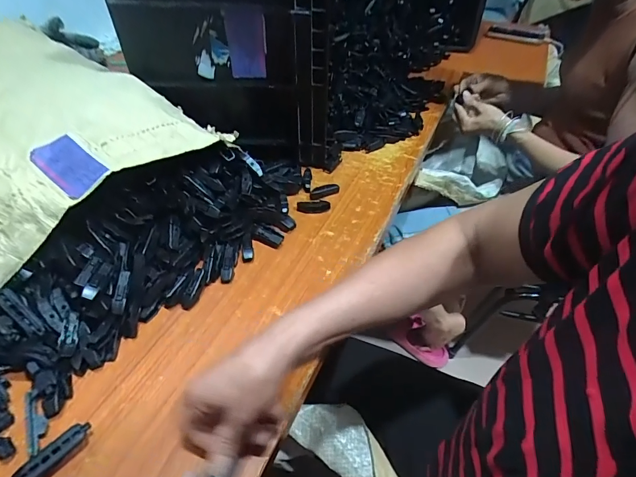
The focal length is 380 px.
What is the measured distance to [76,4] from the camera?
0.929m

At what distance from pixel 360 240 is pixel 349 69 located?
0.457 m

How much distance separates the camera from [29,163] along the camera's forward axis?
44.0 centimetres

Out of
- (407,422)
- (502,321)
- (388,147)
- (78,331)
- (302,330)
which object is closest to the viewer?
(302,330)

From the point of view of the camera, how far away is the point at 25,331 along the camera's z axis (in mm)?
399

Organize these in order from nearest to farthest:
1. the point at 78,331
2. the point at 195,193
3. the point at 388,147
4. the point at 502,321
the point at 78,331 → the point at 195,193 → the point at 388,147 → the point at 502,321

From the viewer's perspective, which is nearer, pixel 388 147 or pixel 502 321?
pixel 388 147

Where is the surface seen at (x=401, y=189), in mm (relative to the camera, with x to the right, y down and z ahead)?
(142, -83, 647)

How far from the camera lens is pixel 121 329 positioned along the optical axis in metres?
0.439

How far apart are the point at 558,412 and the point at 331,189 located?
18.10 inches

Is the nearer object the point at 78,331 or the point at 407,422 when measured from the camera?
the point at 78,331

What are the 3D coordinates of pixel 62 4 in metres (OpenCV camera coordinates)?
(-0.633, -0.578, 0.939)

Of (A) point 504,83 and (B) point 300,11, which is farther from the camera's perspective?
(A) point 504,83

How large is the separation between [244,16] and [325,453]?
58.0 centimetres

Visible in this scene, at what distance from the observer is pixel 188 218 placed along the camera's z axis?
0.509 meters

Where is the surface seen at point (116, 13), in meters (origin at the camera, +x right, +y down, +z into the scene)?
(-0.275, -0.307, 0.519)

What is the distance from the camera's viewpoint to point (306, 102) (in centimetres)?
60.5

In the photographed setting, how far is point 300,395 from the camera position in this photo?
0.402m

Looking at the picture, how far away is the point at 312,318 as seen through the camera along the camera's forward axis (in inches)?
13.35

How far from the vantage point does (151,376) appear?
0.415m

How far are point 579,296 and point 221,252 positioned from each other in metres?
0.410

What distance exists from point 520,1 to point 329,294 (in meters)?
2.403

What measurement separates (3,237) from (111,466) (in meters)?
0.276
